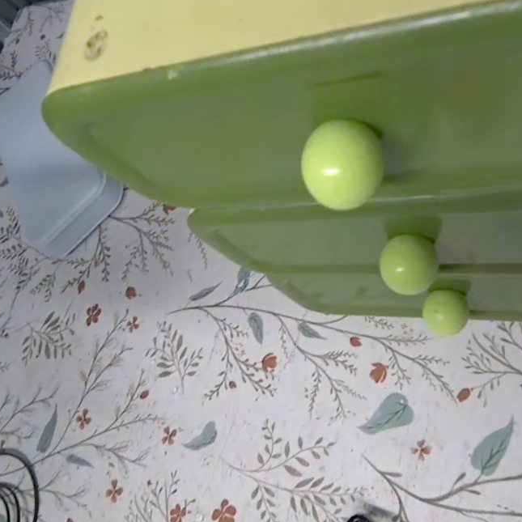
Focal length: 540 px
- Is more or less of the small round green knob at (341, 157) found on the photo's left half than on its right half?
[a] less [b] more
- [a] less
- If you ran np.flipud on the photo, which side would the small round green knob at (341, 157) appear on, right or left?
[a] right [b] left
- [a] right
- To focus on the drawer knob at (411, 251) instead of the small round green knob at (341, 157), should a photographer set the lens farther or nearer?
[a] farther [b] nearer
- [a] farther
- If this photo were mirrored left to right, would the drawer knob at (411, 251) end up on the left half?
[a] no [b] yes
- [b] yes
